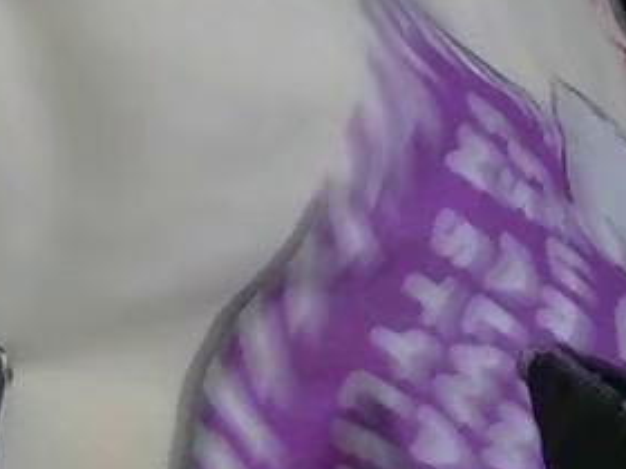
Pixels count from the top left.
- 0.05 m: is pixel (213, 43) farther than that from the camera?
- yes
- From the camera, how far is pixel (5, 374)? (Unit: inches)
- 4.0 in from the camera.
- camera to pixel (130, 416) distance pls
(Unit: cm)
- It's 11.5 cm away.
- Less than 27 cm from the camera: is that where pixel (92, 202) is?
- yes
